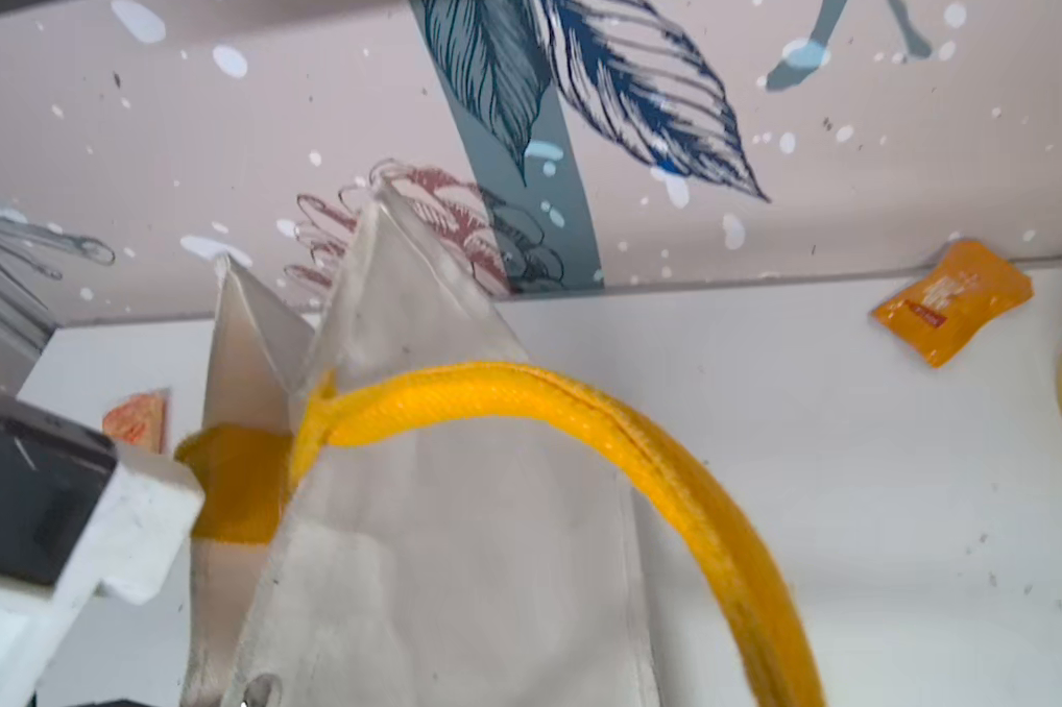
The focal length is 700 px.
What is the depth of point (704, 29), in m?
0.46
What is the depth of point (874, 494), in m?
0.45
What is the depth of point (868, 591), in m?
0.42
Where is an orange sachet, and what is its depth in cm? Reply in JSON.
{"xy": [950, 302], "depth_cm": 49.0}
